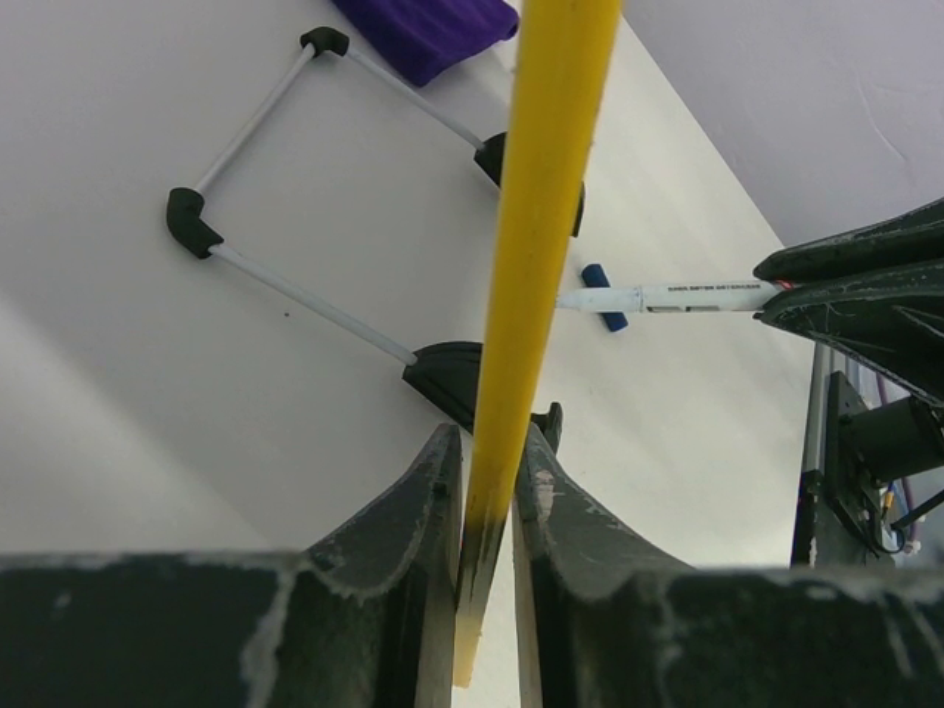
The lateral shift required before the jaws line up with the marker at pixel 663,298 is 6.0cm right.
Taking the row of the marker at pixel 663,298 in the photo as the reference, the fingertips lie below it.
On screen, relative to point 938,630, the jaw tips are higher.
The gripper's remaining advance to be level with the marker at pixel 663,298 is 7.2cm.
